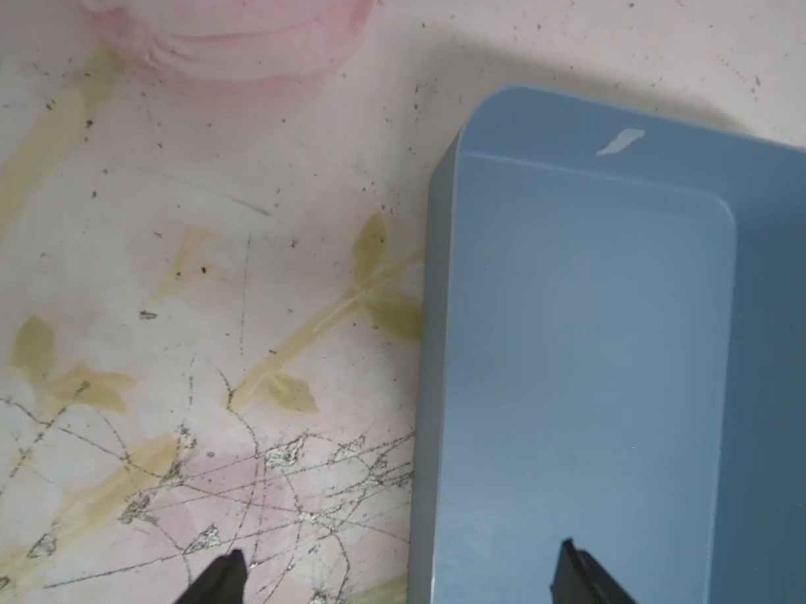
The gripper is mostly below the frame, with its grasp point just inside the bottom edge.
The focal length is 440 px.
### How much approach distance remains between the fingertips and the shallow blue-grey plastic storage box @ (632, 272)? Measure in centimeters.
I'd say 13.2 cm.

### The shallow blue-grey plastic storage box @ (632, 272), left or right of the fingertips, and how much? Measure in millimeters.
Approximately 106 mm to the right.

